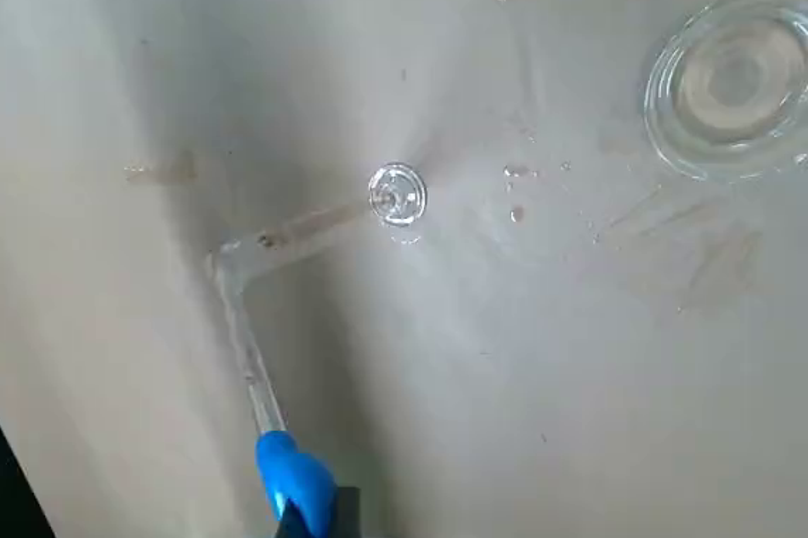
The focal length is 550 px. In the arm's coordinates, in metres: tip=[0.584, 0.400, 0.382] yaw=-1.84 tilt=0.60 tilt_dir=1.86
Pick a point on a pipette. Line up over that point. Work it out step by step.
Pipette: at (273, 445)
Where the gripper would land: (578, 220)
Gap right in the picture ≈ -0.013 m
Gap up in the picture ≈ 0.021 m (measured parallel to the ground, though from here the point appears below the landing spot)
Picture right, in the arm's axes = (cos(yaw), sin(yaw)) = (cos(-1.84), sin(-1.84)) = (-0.266, -0.964)
Picture up, in the arm's axes = (-sin(yaw), cos(yaw)) = (0.964, -0.266)
Move = gap right * picture right + gap up * picture up = -0.013 * (-0.266, -0.964) + 0.021 * (0.964, -0.266) = (0.024, 0.007) m
Goal = tip + move = (0.584, 0.400) + (0.024, 0.007) = (0.608, 0.407) m
Distance to move = sqrt(0.024^2 + 0.007^2) = 0.025 m
Lined up to begin with (within 0.02 m)? 0.025 >= 0.02, so no
